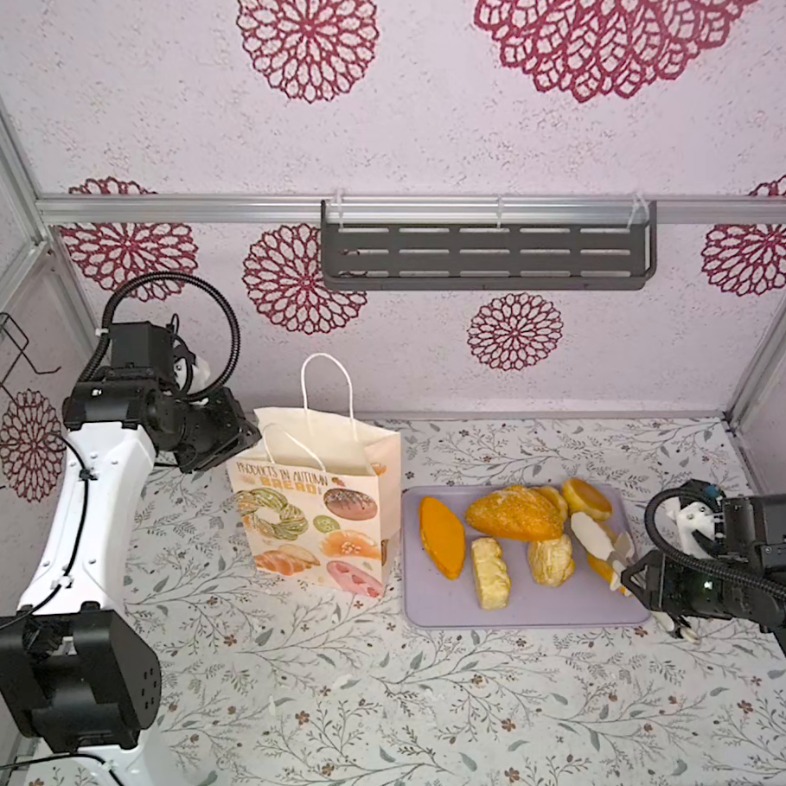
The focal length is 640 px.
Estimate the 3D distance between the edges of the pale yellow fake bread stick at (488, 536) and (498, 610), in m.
0.112
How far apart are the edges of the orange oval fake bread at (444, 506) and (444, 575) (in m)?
0.111
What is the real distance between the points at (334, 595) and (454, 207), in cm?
60.5
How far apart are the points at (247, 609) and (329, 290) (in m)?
0.541
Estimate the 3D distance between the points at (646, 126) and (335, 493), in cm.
65.3
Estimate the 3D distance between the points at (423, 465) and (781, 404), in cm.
65.7
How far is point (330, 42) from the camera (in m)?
0.797
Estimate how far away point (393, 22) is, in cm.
78.1
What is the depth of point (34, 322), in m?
0.942
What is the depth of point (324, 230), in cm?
91.5
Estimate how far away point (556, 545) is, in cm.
96.2
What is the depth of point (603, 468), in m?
1.163
